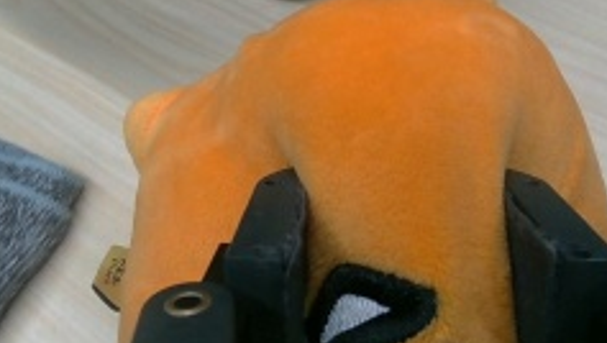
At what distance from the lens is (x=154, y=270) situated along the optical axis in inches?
4.63

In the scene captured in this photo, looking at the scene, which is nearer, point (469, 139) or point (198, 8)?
point (469, 139)

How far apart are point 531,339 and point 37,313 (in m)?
0.212

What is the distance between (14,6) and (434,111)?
311mm

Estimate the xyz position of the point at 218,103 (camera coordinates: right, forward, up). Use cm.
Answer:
(-1.9, 13.2, 1.6)

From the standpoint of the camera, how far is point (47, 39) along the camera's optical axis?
0.311 metres

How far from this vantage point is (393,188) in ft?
0.285

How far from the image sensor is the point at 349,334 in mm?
84

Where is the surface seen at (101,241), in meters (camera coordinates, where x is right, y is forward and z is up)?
(-0.086, 0.245, -0.030)

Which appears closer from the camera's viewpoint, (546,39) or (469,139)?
(469,139)

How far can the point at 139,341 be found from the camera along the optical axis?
0.207 feet

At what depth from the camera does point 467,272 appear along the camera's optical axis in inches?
3.27

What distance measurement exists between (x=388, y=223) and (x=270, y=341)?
2.5 cm

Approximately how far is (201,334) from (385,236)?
3.3 cm

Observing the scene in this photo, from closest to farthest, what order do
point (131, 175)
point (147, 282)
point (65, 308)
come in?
1. point (147, 282)
2. point (65, 308)
3. point (131, 175)

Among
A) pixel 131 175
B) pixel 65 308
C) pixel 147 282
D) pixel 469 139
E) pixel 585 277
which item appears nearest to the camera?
pixel 585 277

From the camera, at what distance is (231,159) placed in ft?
0.375

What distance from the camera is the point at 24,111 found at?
288 mm

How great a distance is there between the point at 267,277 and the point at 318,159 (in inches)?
1.04

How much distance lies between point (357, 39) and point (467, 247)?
0.042 meters

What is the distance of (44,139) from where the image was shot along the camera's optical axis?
10.90 inches

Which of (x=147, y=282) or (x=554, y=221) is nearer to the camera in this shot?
(x=554, y=221)

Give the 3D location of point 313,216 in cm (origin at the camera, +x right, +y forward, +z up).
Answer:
(0.2, 9.0, -0.7)
